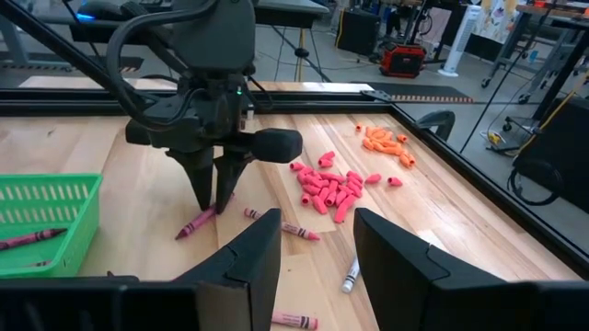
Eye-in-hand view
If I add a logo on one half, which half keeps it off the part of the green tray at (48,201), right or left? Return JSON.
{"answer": "right"}

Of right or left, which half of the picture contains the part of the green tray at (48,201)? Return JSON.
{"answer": "left"}

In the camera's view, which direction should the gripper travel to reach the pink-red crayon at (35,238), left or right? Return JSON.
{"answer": "left"}

